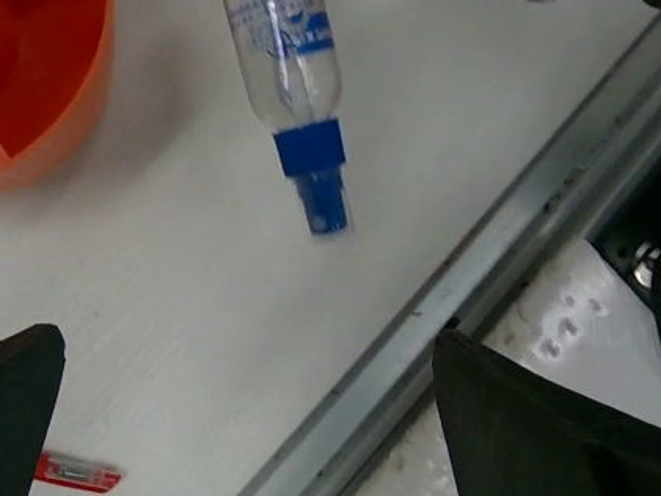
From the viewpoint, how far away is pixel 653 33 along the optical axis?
0.393m

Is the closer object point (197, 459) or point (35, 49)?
point (35, 49)

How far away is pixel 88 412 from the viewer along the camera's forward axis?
0.973 feet

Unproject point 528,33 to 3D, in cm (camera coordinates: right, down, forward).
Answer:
(11.2, -12.2, 36.5)

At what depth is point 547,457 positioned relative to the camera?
0.091 meters

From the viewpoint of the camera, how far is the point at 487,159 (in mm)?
360

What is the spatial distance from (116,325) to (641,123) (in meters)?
0.332

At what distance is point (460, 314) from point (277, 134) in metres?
0.199

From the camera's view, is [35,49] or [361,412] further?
[361,412]

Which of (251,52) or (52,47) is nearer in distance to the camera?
(251,52)

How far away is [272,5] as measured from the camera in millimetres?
189

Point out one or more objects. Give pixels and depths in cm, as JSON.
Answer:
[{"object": "metal rail", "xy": [413, 328], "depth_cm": 35.1}, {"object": "red pen", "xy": [77, 470], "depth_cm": 29.2}, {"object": "orange tub", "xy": [7, 57], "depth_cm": 24.6}, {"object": "blue-white marker", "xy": [281, 35], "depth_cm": 19.1}]

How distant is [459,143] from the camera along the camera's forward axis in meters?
0.354

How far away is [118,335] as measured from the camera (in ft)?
0.985

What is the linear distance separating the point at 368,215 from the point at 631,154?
0.176 meters

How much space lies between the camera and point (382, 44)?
33.8 cm

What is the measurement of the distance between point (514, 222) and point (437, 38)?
113mm

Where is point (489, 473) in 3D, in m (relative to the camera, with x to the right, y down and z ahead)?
(0.029, 0.041, 0.113)
